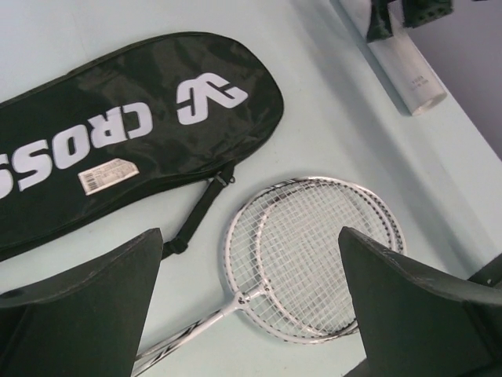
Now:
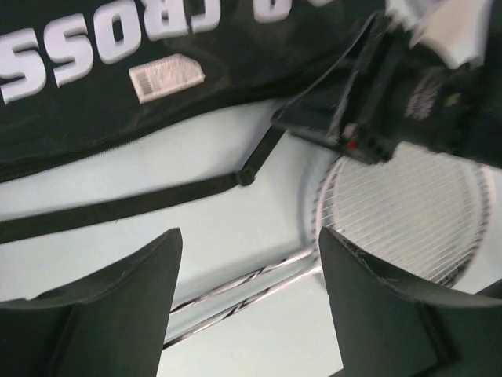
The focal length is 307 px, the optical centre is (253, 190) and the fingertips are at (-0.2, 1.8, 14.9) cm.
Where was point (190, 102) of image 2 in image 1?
[128, 191]
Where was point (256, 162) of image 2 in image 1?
[188, 231]
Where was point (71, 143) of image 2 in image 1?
[30, 234]
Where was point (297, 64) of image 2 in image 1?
[216, 153]
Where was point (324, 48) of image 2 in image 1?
[236, 138]
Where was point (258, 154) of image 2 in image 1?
[189, 225]
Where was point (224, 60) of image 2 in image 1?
[155, 158]
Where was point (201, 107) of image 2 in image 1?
[138, 194]
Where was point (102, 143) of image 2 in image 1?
[56, 231]
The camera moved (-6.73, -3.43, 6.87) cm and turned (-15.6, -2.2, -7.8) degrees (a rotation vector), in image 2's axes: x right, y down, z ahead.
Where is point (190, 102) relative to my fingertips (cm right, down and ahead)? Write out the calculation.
Match in image 1: (128, 191)
Lens distortion: small
With the camera's turn undone = (128, 191) rotated by (15.6, 2.2, 7.8) degrees = (143, 89)
Parallax in x = 143 - 190 = -47 px
Pixels from centre = 143 - 253 = -110 px
Depth = (focal length · move right - pixels from centre · move ahead) / parallax = (307 · (-6.73) - (-110) · 6.87) / (-47) = (-2066.11 - (-755.7)) / (-47) = -1310.41 / (-47) = 27.9 cm
Right of the camera = (x - centre x) · depth / focal length = (190 - 253) · 27.9 / 307 = -5.7 cm
Down from the camera = (y - centre y) · depth / focal length = (102 - 190) · 27.9 / 307 = -8.0 cm
Offset = (right, down, depth) - fingertips = (-5.7, -8.0, 27.9) - (-0.2, 1.8, 14.9) = (-5.5, -9.8, 13.0) cm
Is that point where the fingertips would close? no
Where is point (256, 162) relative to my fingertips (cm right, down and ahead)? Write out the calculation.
Match in image 1: (188, 231)
Lens distortion: small
With the camera's turn undone = (188, 231) rotated by (15.6, 2.2, 7.8) degrees = (201, 139)
Parallax in x = 201 - 256 = -55 px
Pixels from centre = 201 - 253 = -52 px
Depth = (focal length · move right - pixels from centre · move ahead) / parallax = (307 · (-6.73) - (-52) · 6.87) / (-55) = (-2066.11 - (-357.24)) / (-55) = -1708.87 / (-55) = 31.1 cm
Right of the camera = (x - centre x) · depth / focal length = (256 - 253) · 31.1 / 307 = 0.3 cm
Down from the camera = (y - centre y) · depth / focal length = (162 - 190) · 31.1 / 307 = -2.8 cm
Offset = (right, down, depth) - fingertips = (0.3, -2.8, 31.1) - (-0.2, 1.8, 14.9) = (0.5, -4.6, 16.2) cm
Is that point where the fingertips would close? no
